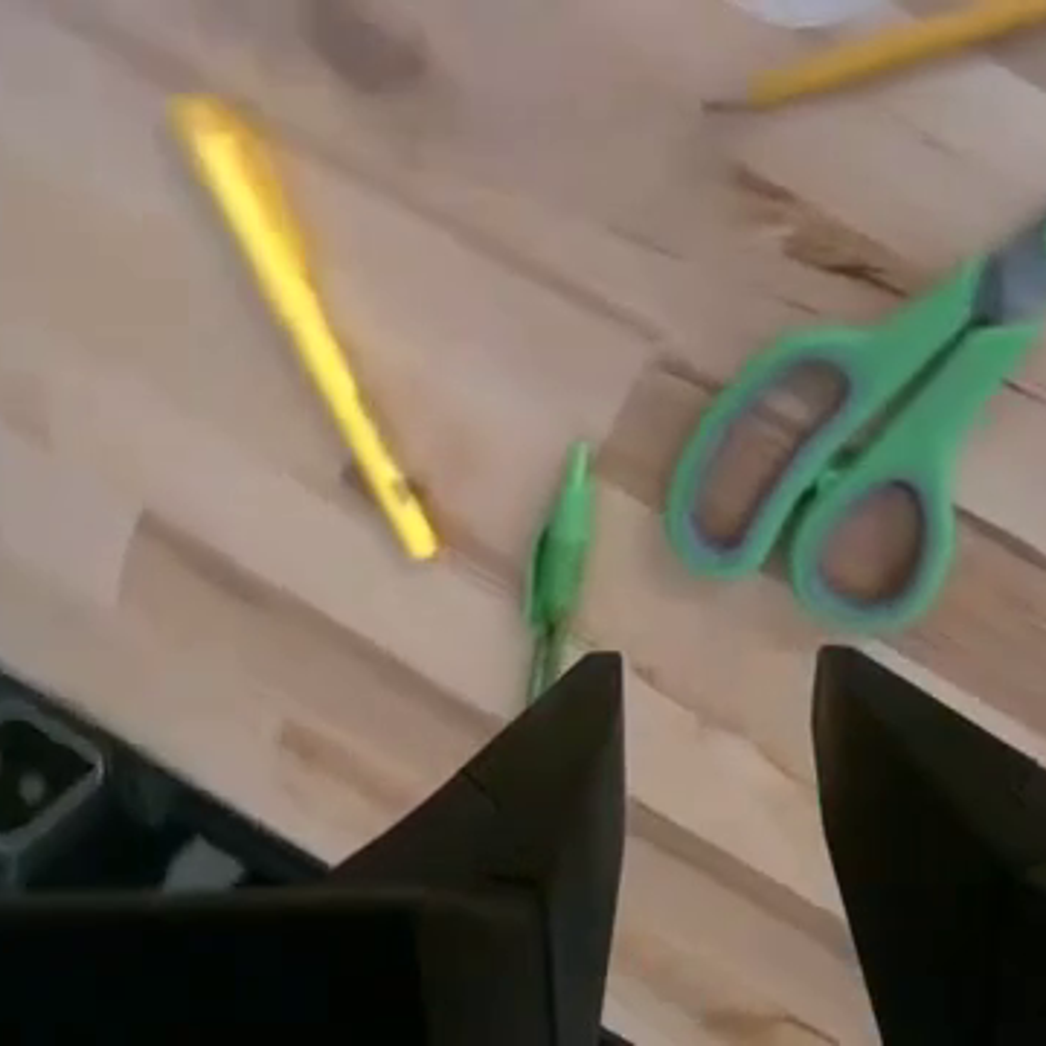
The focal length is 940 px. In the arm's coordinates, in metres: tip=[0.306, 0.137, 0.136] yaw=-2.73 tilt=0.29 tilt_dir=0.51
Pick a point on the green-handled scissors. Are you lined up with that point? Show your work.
Green-handled scissors: pixel (928, 364)
Going straight down, the gripper lands at: (832, 402)
Offset right in the image: about 0.021 m
Offset up in the image: about 0.010 m
Image right, in the arm's axes = (cos(yaw), sin(yaw)) = (cos(-2.73), sin(-2.73)) = (-0.916, -0.400)
Image up, in the arm's axes = (-sin(yaw), cos(yaw)) = (0.400, -0.916)
Move = offset right * image right + offset up * image up = 0.021 * (-0.916, -0.400) + 0.010 * (0.400, -0.916) = (-0.015, -0.018) m
New position = tip + move = (0.306, 0.137) + (-0.015, -0.018) = (0.291, 0.119) m
Length of the move = sqrt((-0.015)^2 + (-0.018)^2) = 0.023 m
Lined up (within 0.02 m)? 0.023 >= 0.02, so no
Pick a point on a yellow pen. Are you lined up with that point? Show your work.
Yellow pen: pixel (893, 56)
Going straight down, the gripper lands at: (832, 402)
Offset right in the image: about 0.006 m
Offset up in the image: about 0.076 m
Image right, in the arm's axes = (cos(yaw), sin(yaw)) = (cos(-2.73), sin(-2.73)) = (-0.916, -0.400)
Image up, in the arm's axes = (-sin(yaw), cos(yaw)) = (0.400, -0.916)
Move = offset right * image right + offset up * image up = 0.006 * (-0.916, -0.400) + 0.076 * (0.400, -0.916) = (0.025, -0.072) m
New position = tip + move = (0.306, 0.137) + (0.025, -0.072) = (0.331, 0.065) m
Length of the move = sqrt(0.025^2 + (-0.072)^2) = 0.076 m
Lined up (within 0.02 m)? 0.076 >= 0.02, so no
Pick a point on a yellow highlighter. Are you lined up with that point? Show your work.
Yellow highlighter: pixel (222, 143)
Going straight down, the gripper lands at: (832, 402)
Offset right in the image: about -0.159 m
Offset up in the image: about 0.058 m
Image right, in the arm's axes = (cos(yaw), sin(yaw)) = (cos(-2.73), sin(-2.73)) = (-0.916, -0.400)
Image up, in the arm's axes = (-sin(yaw), cos(yaw)) = (0.400, -0.916)
Move = offset right * image right + offset up * image up = -0.159 * (-0.916, -0.400) + 0.058 * (0.400, -0.916) = (0.169, 0.010) m
New position = tip + move = (0.306, 0.137) + (0.169, 0.010) = (0.475, 0.147) m
Length of the move = sqrt(0.169^2 + 0.010^2) = 0.169 m
Lined up (within 0.02 m)? 0.169 >= 0.02, so no
